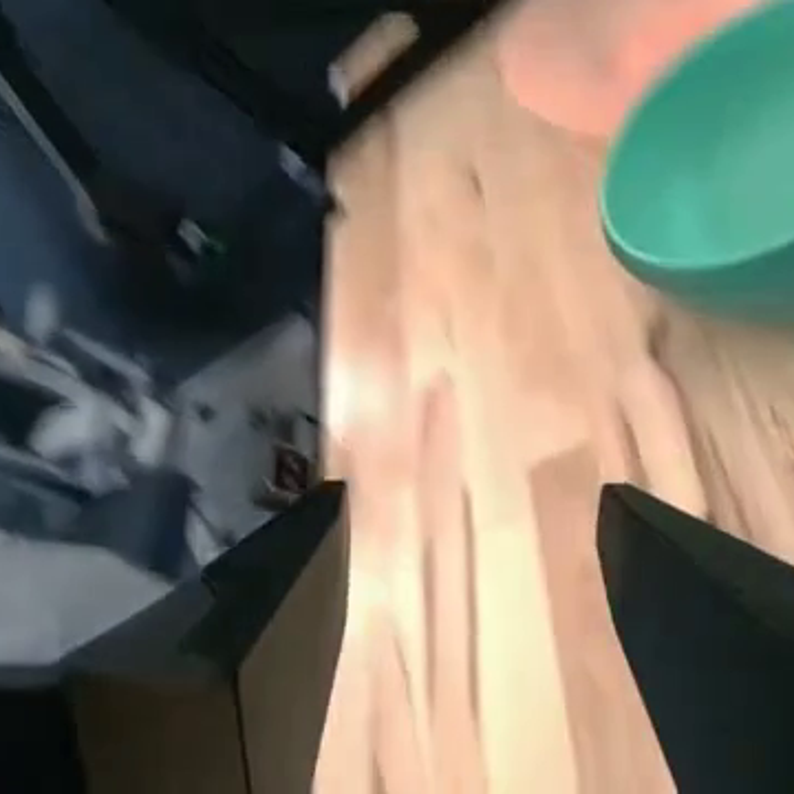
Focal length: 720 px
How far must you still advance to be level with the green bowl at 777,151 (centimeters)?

28.2 cm.

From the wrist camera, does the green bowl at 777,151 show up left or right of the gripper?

Right.

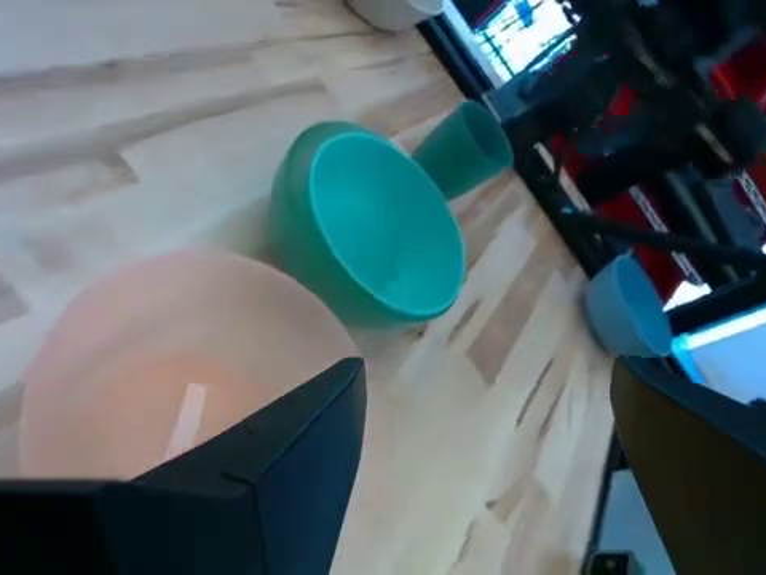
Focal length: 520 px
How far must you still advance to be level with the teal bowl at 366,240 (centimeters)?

33.6 cm.

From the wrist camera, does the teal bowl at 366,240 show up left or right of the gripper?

Left.

